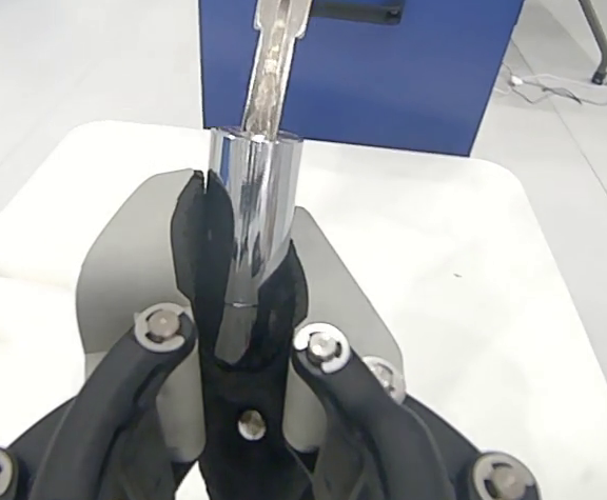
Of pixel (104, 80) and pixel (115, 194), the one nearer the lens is pixel (115, 194).
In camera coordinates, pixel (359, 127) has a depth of 729 millimeters.
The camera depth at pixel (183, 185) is 114 millimeters.
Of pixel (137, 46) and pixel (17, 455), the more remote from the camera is pixel (137, 46).
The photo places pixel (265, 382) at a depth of 109 millimeters.
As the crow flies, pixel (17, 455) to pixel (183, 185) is 63 millimeters.
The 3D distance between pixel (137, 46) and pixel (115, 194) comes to 2080 millimeters.
